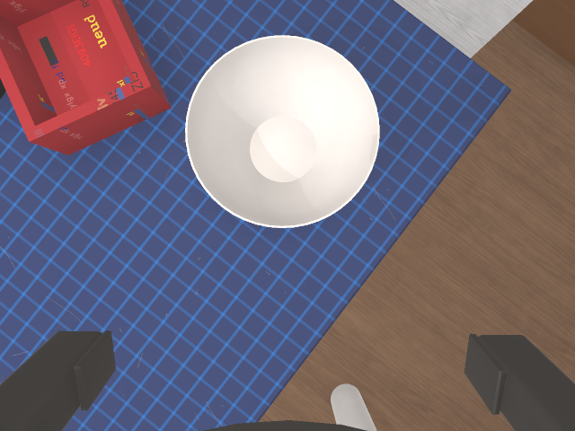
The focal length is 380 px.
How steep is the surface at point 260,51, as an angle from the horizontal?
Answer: 72 degrees
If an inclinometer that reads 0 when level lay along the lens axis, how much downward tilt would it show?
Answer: 88 degrees
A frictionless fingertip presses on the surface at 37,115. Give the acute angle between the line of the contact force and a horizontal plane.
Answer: 0 degrees
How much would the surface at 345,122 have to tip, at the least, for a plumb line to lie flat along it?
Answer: 35 degrees
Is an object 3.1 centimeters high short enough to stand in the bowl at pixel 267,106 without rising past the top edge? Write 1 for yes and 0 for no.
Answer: 1
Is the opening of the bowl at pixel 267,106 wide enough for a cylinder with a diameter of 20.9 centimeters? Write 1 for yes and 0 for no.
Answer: 0
